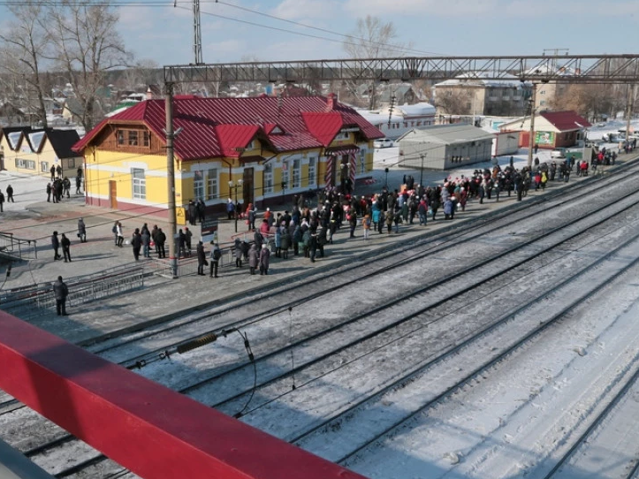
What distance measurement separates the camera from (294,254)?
959 inches

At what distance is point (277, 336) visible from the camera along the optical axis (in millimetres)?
15887

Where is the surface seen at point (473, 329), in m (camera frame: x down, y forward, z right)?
(2.25, 16.47, 3.86)

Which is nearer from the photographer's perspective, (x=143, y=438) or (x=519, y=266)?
(x=143, y=438)

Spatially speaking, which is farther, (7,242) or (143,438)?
(7,242)

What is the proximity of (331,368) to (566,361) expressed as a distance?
5.22m

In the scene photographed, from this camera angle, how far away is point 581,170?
47.3m

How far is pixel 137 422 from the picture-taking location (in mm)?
1789

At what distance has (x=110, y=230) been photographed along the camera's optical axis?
28.6 metres

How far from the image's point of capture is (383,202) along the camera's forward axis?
30434 mm

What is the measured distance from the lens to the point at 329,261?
23.4 meters

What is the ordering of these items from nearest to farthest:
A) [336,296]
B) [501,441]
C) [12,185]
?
[501,441] < [336,296] < [12,185]

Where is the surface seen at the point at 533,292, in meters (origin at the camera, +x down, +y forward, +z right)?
(1.59, 19.78, 6.45)

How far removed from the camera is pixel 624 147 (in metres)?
63.1

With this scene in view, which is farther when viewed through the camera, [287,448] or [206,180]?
[206,180]

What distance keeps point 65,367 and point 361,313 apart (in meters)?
15.7

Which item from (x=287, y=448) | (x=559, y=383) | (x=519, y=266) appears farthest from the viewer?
(x=519, y=266)

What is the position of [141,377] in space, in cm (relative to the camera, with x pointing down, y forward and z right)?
(44, 211, -57)

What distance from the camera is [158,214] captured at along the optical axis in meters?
31.2

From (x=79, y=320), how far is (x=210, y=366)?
4729 mm

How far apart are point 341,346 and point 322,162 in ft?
77.8

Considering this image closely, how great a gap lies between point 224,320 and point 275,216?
15.2 meters

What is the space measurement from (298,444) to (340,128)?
28.8 metres
